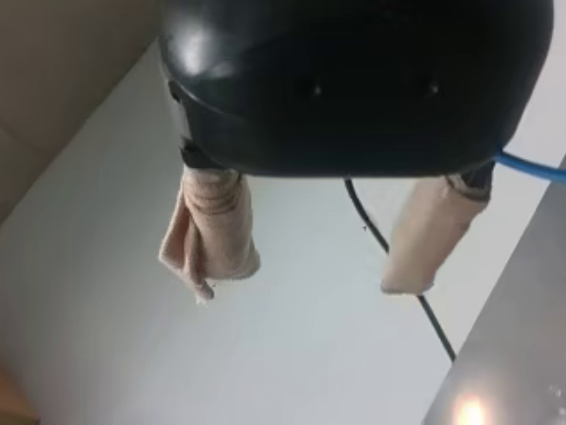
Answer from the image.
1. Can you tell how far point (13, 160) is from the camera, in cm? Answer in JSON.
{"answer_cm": 210.4}
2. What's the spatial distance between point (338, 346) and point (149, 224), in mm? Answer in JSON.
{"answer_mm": 783}
